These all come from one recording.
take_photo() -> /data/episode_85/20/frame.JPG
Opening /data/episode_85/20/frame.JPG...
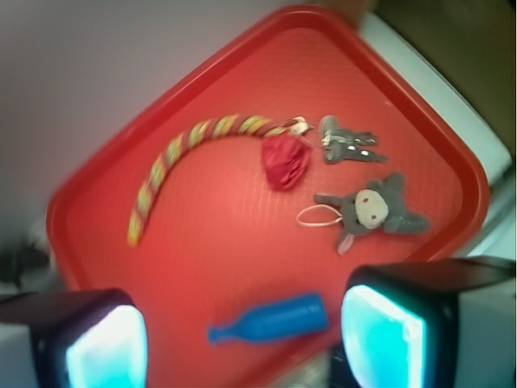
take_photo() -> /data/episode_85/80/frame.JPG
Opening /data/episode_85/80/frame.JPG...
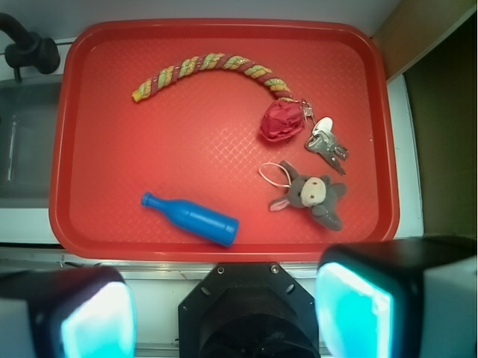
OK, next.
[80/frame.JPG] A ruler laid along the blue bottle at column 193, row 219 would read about 11.2 cm.
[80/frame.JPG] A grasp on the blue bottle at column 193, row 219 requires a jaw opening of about 3.2 cm.
